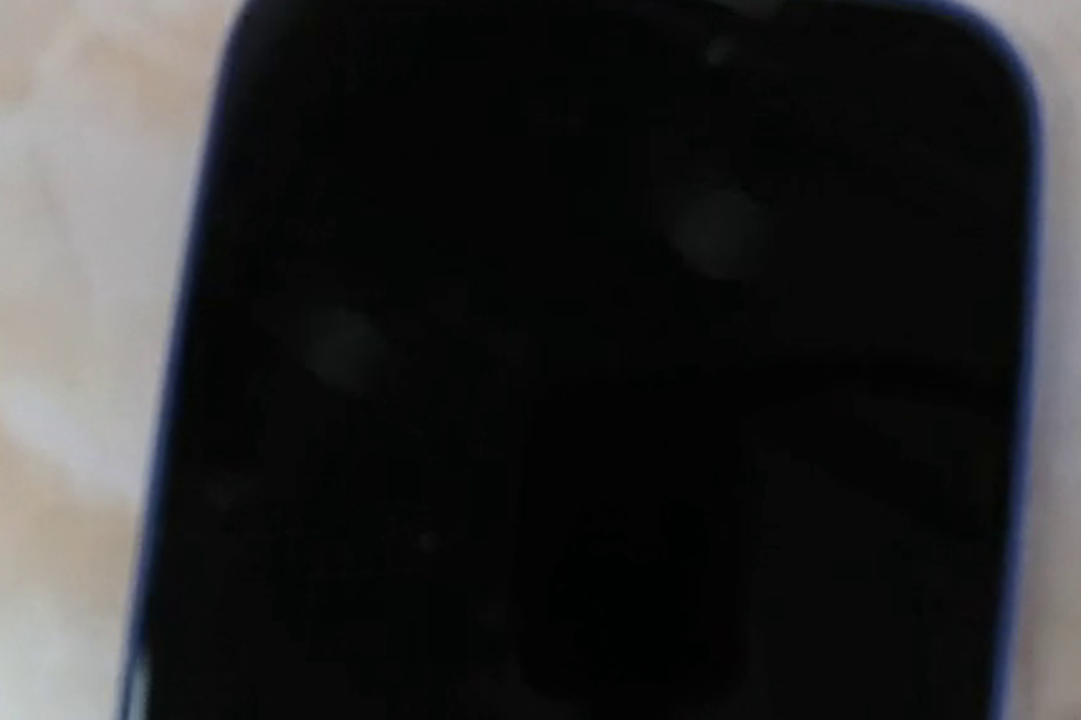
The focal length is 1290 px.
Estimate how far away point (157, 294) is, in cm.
11.2
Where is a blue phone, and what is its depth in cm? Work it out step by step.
Position in the image: (589, 463)
Edge pixels: (169, 374), (1023, 442)
Size in pixels = √((1023 − 169)² + (442 − 374)²) = 857 px
True size ≈ 7.3 cm
Depth = focal length × true size / size in pixels = 1290 × 7.3 / 857 = 11.0 cm
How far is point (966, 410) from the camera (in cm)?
10.5
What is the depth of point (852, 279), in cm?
10.7
